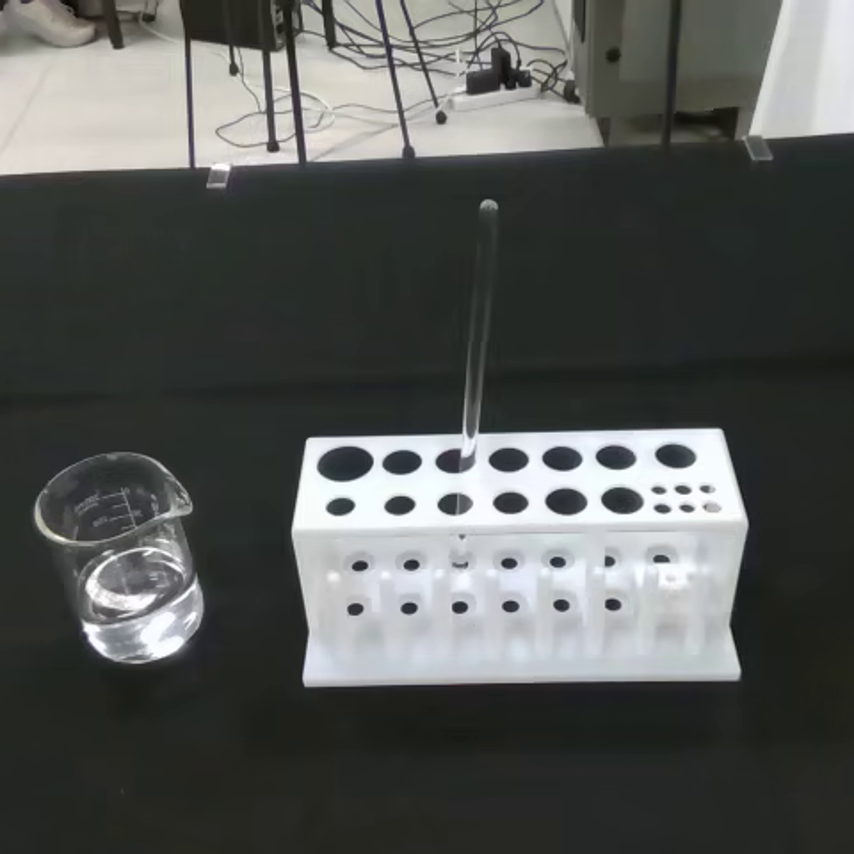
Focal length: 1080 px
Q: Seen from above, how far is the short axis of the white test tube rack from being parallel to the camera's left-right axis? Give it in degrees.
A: 86°
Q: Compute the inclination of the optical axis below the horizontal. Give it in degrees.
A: 41°
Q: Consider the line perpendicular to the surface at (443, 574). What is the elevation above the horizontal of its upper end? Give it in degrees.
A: 3°
